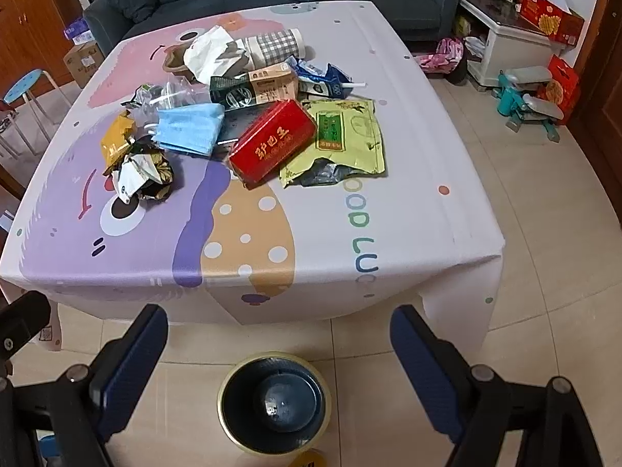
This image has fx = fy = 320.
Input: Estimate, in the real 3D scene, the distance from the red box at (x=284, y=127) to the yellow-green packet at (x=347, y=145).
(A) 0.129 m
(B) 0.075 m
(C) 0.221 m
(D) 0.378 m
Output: B
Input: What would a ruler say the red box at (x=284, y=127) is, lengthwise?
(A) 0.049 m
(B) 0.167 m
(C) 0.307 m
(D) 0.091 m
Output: D
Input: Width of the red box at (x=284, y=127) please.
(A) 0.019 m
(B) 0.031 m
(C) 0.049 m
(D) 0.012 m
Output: C
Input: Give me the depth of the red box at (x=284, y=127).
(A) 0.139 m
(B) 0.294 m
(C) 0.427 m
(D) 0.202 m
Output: B
